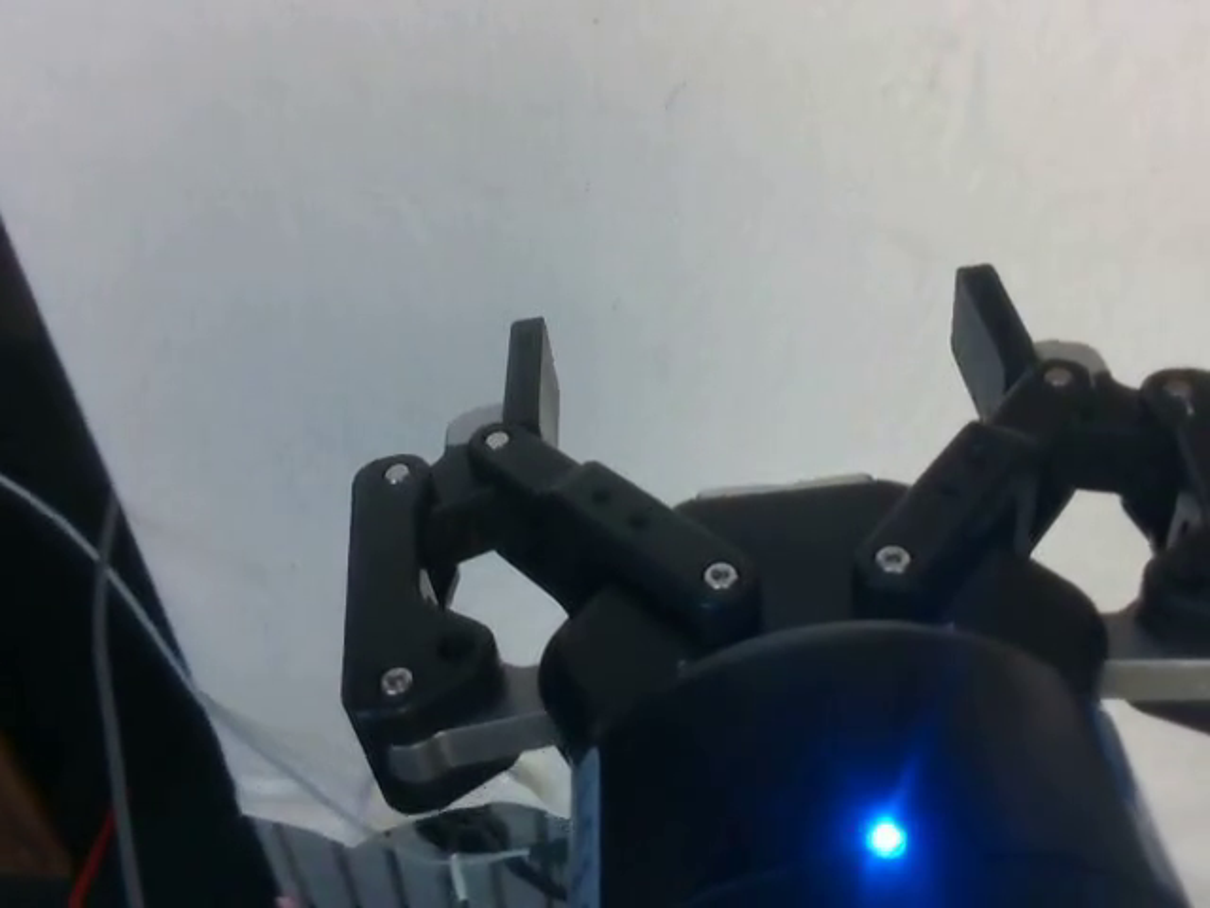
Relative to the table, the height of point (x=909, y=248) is 0.0 centimeters.
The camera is 43.4 centimeters above the table.
